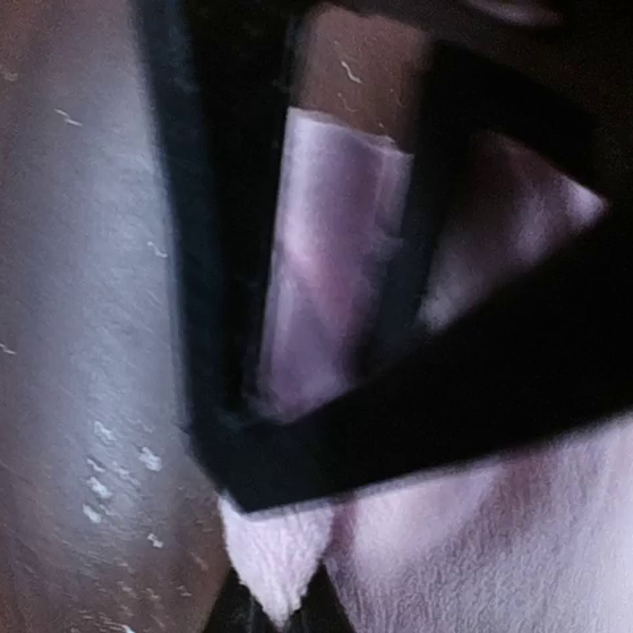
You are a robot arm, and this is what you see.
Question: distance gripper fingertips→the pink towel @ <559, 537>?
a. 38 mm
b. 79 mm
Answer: b

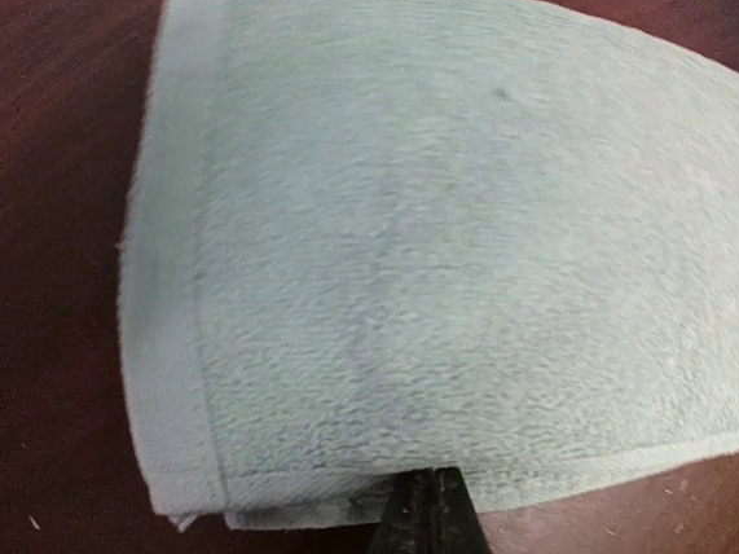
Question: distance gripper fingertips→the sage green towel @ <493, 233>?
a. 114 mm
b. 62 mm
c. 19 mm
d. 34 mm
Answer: b

